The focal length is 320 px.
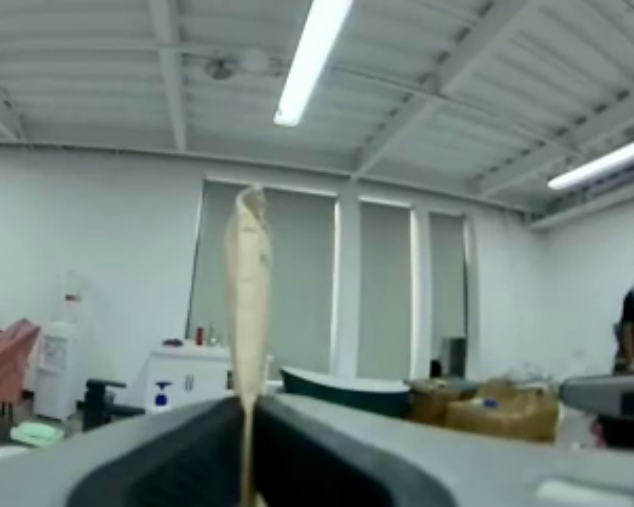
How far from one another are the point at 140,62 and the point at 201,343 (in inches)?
93.09

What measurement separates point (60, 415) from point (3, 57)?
9.546ft

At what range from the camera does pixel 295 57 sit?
160.8cm

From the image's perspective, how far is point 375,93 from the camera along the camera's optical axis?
93.73 inches

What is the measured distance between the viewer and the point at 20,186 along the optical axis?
228.5 centimetres

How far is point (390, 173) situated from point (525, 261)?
96.52 inches

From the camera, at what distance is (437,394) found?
8.573 ft

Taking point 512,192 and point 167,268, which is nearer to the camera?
point 167,268

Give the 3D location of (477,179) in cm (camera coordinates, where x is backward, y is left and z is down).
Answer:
(-385.0, -198.8, -87.7)

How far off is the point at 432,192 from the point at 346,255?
4.870ft

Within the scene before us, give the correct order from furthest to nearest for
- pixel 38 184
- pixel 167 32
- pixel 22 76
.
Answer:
pixel 38 184 → pixel 22 76 → pixel 167 32

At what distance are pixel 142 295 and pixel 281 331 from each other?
138.6 cm

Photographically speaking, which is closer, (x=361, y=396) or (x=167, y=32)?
(x=167, y=32)

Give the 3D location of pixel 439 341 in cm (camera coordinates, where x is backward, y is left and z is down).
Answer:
(-382.9, -148.8, 105.1)

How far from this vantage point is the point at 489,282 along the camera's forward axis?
3932 millimetres

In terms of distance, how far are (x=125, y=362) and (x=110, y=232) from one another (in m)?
1.26

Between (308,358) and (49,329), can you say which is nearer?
(49,329)

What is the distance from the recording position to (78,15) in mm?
1298

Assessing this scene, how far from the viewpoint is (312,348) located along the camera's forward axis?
3.17m

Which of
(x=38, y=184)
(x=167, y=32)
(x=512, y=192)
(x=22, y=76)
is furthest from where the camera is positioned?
(x=512, y=192)

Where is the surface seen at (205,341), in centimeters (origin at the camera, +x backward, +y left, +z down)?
(-268.7, 97.7, 81.4)

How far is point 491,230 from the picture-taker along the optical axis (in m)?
4.13

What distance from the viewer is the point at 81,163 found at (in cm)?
258.1
